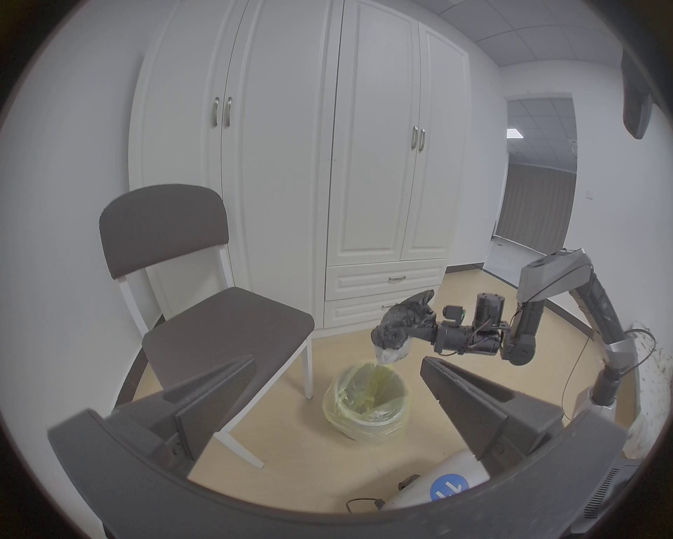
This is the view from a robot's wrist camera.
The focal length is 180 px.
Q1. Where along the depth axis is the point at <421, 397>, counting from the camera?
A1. 65.2 cm

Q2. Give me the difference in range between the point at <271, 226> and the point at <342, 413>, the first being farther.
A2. 24.8 cm

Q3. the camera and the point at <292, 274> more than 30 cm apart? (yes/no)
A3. yes

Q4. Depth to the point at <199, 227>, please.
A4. 45.8 cm

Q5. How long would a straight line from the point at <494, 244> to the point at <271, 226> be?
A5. 301.6 cm

